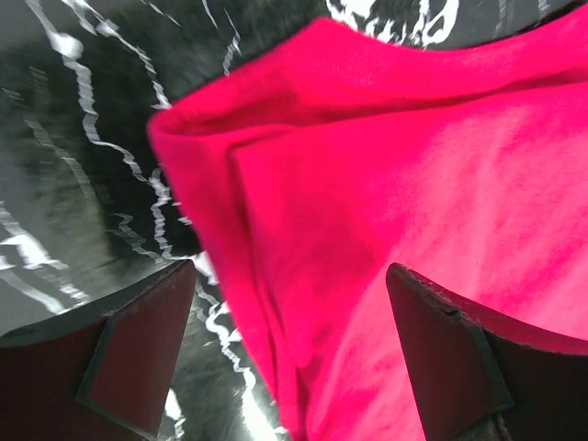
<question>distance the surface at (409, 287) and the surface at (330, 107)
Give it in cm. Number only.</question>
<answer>8.1</answer>
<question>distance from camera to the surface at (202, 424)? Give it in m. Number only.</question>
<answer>0.199</answer>
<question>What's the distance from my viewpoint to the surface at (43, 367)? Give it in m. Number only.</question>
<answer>0.060</answer>
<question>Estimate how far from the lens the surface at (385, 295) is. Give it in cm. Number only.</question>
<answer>18.0</answer>
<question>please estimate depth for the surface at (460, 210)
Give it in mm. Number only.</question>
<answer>177</answer>
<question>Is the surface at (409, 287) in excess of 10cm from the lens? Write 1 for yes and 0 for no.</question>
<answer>1</answer>
